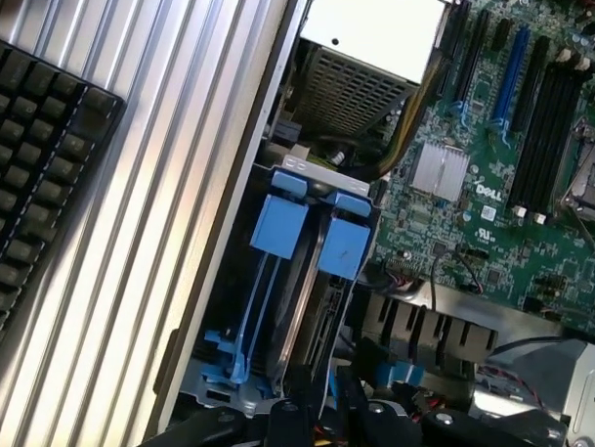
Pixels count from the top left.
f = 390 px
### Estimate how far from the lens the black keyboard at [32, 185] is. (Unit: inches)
10.9 inches.

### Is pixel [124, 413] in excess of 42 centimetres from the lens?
No.

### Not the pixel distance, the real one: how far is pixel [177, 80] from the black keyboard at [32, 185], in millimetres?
140 millimetres.

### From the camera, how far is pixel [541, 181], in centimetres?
34.8 centimetres.

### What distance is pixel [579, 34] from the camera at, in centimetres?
35.9 centimetres.

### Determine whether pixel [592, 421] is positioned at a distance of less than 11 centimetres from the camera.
No.

